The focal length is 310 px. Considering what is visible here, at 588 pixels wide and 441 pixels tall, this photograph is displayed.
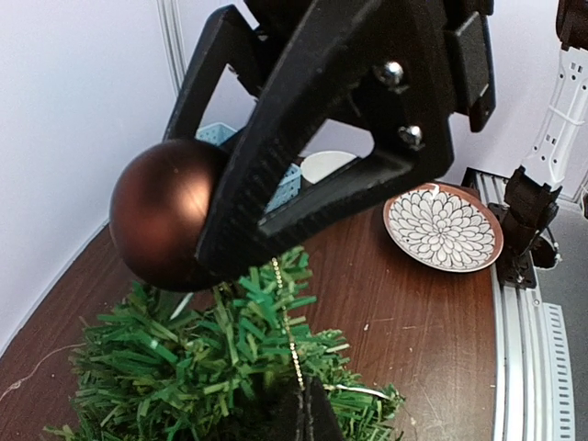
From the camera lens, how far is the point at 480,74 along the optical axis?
2.84 inches

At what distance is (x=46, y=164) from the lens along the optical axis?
40.5 centimetres

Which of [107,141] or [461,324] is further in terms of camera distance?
[107,141]

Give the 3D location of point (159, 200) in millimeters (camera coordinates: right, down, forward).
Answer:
(-35, -7, 70)

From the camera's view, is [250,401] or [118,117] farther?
[118,117]

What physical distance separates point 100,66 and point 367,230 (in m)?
0.598

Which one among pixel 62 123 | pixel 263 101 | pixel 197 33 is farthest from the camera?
pixel 197 33

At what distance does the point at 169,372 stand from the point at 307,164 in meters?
0.484

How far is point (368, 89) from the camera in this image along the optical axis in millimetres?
70

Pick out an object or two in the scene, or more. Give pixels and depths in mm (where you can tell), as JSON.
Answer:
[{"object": "shiny brown ball", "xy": [163, 216], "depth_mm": 70}, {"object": "thin gold bead string", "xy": [287, 322]}]

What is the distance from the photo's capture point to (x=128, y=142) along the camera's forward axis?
589mm

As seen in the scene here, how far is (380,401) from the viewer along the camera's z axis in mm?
129

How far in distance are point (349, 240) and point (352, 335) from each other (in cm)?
16.8

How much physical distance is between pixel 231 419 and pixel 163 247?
0.211ft

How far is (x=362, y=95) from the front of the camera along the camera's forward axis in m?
0.074

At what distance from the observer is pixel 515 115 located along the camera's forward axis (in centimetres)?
51.2

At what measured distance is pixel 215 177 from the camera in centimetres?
7.6

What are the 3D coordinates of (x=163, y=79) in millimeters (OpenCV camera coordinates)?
(-336, -364, 634)
